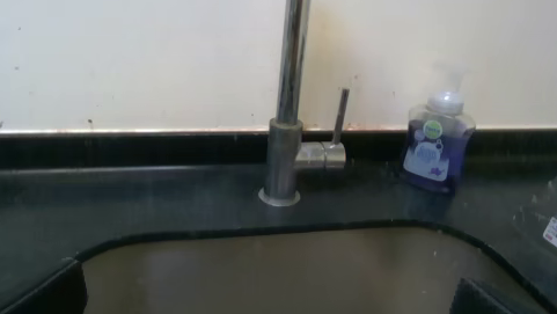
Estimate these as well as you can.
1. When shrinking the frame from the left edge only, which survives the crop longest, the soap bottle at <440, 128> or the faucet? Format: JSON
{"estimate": "the soap bottle"}
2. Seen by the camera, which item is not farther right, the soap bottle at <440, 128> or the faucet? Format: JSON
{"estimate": "the faucet"}
